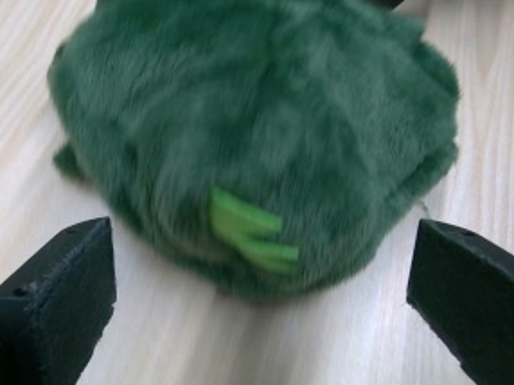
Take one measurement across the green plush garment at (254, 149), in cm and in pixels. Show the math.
Real span: about 16.3 cm
Opposite edges: (63, 149), (455, 149)
Span in the image = 455 - 63 = 392 px
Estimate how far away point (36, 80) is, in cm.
20.4
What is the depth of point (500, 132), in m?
0.203
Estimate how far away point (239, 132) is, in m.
0.118
